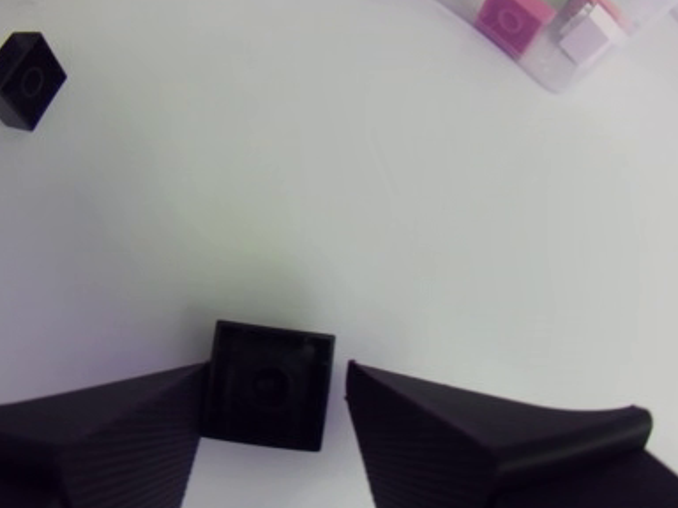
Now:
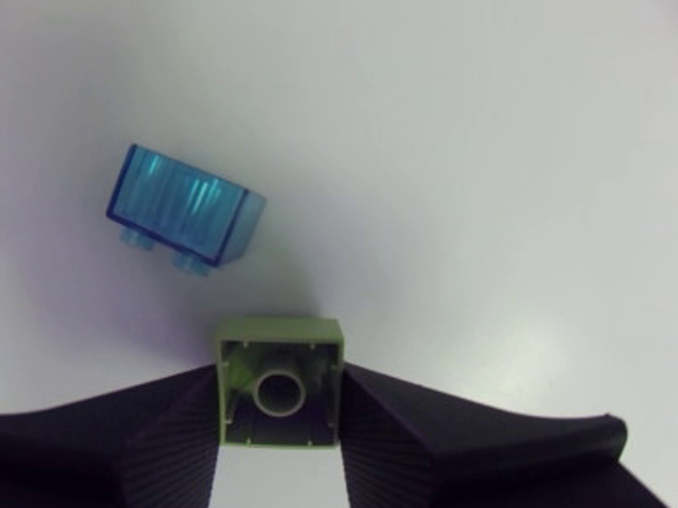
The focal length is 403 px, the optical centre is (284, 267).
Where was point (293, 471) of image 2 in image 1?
out of view
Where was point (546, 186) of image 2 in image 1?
[170, 219]
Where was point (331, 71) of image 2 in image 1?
[23, 153]
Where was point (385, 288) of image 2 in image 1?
[24, 310]
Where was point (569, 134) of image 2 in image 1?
[207, 170]
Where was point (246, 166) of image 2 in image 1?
out of view
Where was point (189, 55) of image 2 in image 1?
out of view
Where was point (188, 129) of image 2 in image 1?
out of view
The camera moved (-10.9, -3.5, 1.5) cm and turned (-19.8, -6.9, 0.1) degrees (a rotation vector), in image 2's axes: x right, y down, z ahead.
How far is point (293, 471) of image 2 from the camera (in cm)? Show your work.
Match in image 1: out of view, so can't triangulate
Depth ≈ 12.4 cm
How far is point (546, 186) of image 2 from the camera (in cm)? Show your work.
Match in image 1: (170, 219)
Lens distortion: too large to triangulate
Depth ≈ 10.9 cm
